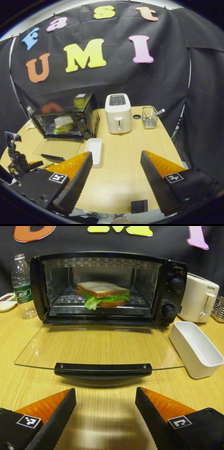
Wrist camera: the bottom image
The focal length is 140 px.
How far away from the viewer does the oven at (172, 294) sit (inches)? 10.1 in.
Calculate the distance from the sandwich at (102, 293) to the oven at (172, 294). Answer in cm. 15.4 cm.
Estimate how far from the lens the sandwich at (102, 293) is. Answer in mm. 268 mm.
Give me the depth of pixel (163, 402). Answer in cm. 10.2 cm.
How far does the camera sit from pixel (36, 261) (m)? 0.186 m.
